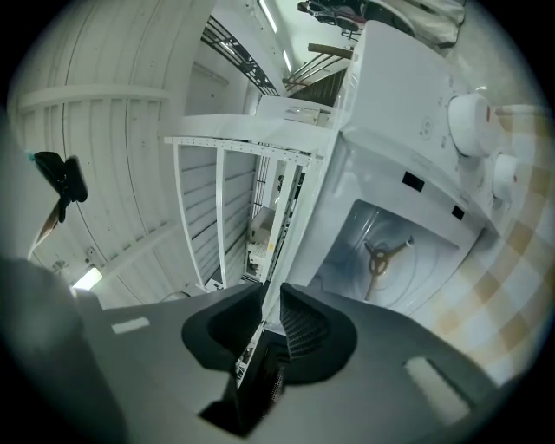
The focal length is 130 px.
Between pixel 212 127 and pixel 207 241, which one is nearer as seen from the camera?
pixel 212 127

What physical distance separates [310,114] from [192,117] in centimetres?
239.2

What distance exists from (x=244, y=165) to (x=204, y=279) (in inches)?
63.77

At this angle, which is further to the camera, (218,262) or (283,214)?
(218,262)

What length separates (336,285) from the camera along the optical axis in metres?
0.364

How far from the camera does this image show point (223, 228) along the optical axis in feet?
3.154

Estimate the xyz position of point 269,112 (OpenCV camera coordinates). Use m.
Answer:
(-0.168, -2.584, 2.600)

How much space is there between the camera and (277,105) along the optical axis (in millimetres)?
2367

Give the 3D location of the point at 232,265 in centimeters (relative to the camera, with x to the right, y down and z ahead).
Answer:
(-51.0, 53.2, 144.9)

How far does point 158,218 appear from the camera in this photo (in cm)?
164.3

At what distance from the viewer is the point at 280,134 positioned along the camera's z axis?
0.924 m

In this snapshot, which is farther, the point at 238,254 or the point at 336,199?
the point at 238,254

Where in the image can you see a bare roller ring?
(379, 261)

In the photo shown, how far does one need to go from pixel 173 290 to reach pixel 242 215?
266.6cm

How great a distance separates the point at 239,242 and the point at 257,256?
286 millimetres

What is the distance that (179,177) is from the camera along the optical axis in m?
0.836

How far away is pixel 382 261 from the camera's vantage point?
24.1 centimetres

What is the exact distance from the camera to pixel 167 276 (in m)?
2.057
